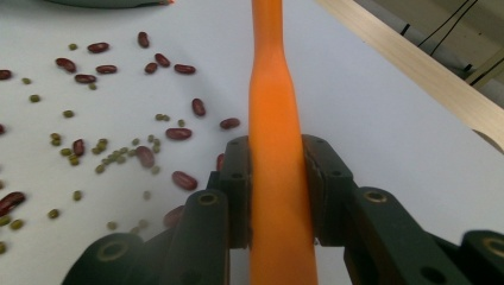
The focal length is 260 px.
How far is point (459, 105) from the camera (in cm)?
27.7
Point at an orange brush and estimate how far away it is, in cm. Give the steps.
Location: (273, 154)
Endpoints: (248, 142), (302, 142)
Apparent size = 302 − 248 = 54 px
Real size ≈ 1.9 cm
Depth = focal length × real size ÷ apparent size = 260 × 1.9 ÷ 54 = 9.1 cm
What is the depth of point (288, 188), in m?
0.09
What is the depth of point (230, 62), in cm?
22.6
